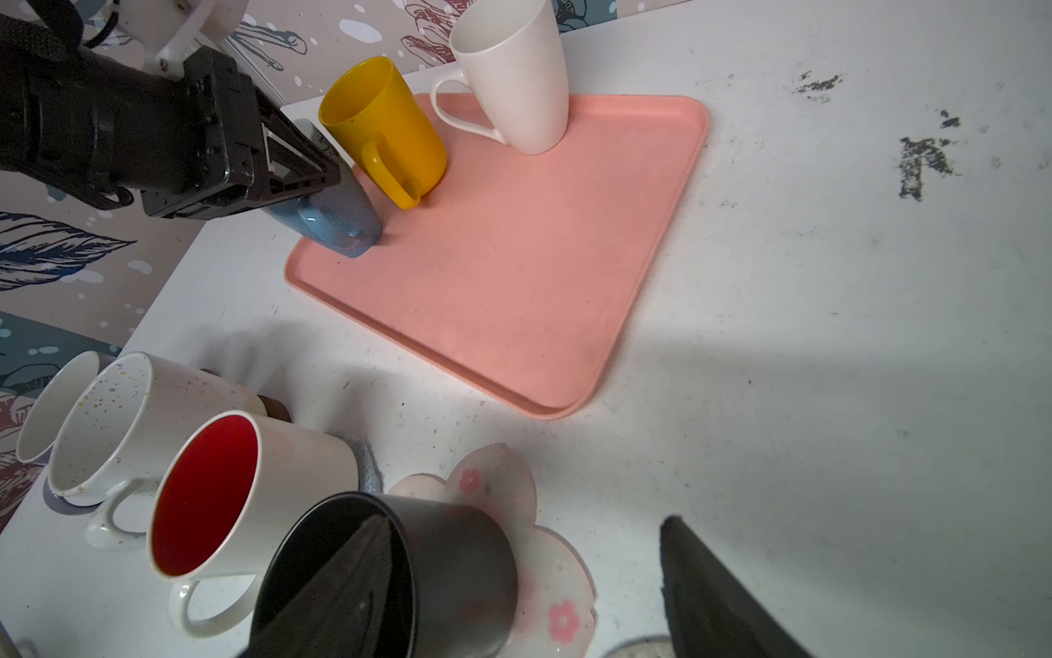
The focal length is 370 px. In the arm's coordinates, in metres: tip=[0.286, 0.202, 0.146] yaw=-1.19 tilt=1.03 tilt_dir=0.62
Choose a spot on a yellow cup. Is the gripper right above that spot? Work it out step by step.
Yellow cup: at (370, 113)
Going straight down, the gripper lands at: (614, 541)
Gap right in the image ≈ -0.142 m
Gap up in the image ≈ 0.291 m
Image right, in the arm's axes = (cos(yaw), sin(yaw)) = (cos(-1.19), sin(-1.19)) = (0.372, -0.928)
Image up, in the arm's axes = (-sin(yaw), cos(yaw)) = (0.928, 0.372)
Move = gap right · image right + gap up · image up = -0.142 · (0.372, -0.928) + 0.291 · (0.928, 0.372) = (0.217, 0.240) m
New position = tip + move = (0.286, 0.202) + (0.217, 0.240) = (0.503, 0.442) m
Distance to move = √(0.217² + 0.240²) = 0.324 m
Lined up (within 0.02 m)? 0.324 ≥ 0.02, so no
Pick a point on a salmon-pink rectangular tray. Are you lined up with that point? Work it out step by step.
Salmon-pink rectangular tray: at (498, 279)
Going straight down, the gripper lands at: (614, 541)
Gap right in the image ≈ -0.070 m
Gap up in the image ≈ 0.179 m
Image right, in the arm's axes = (cos(yaw), sin(yaw)) = (cos(-1.19), sin(-1.19)) = (0.372, -0.928)
Image up, in the arm's axes = (-sin(yaw), cos(yaw)) = (0.928, 0.372)
Move = gap right · image right + gap up · image up = -0.070 · (0.372, -0.928) + 0.179 · (0.928, 0.372) = (0.140, 0.132) m
New position = tip + move = (0.286, 0.202) + (0.140, 0.132) = (0.426, 0.334) m
Distance to move = √(0.140² + 0.132²) = 0.192 m
Lined up (within 0.02 m)? 0.192 ≥ 0.02, so no
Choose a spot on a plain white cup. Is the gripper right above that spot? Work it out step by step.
Plain white cup: at (506, 44)
Going straight down, the gripper lands at: (614, 541)
Gap right in the image ≈ -0.018 m
Gap up in the image ≈ 0.283 m
Image right, in the arm's axes = (cos(yaw), sin(yaw)) = (cos(-1.19), sin(-1.19)) = (0.372, -0.928)
Image up, in the arm's axes = (-sin(yaw), cos(yaw)) = (0.928, 0.372)
Move = gap right · image right + gap up · image up = -0.018 · (0.372, -0.928) + 0.283 · (0.928, 0.372) = (0.256, 0.122) m
New position = tip + move = (0.286, 0.202) + (0.256, 0.122) = (0.542, 0.324) m
Distance to move = √(0.256² + 0.122²) = 0.284 m
Lined up (within 0.02 m)? 0.284 ≥ 0.02, so no
